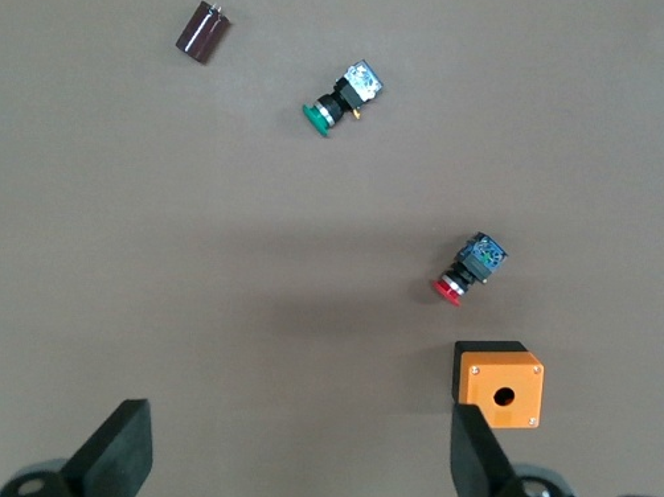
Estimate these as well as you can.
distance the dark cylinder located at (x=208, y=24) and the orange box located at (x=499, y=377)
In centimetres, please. 45.7 cm.
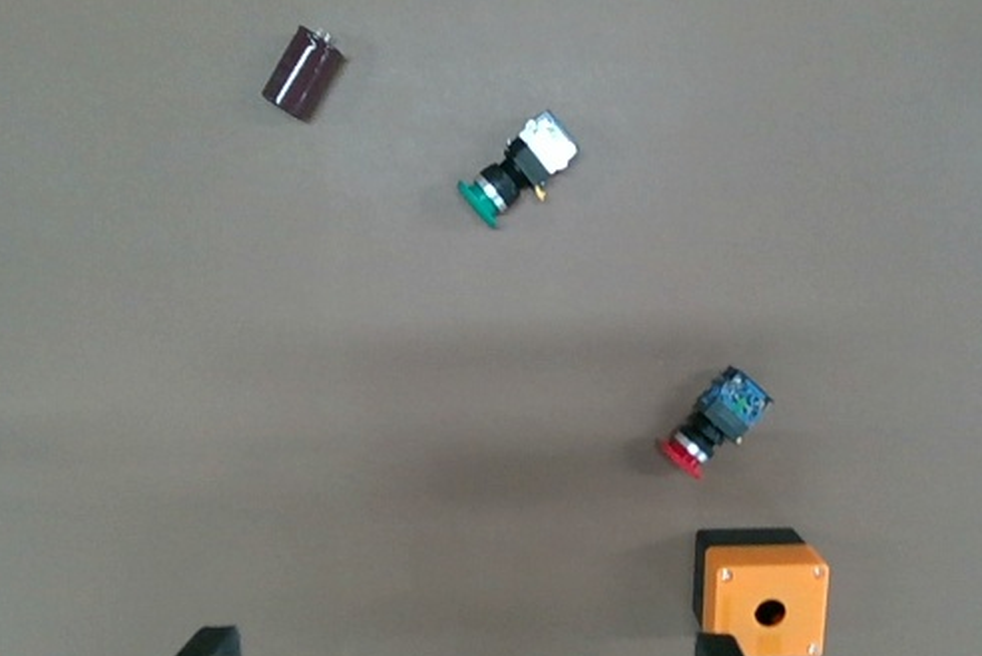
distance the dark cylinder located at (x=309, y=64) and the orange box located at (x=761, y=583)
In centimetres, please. 45.5 cm.
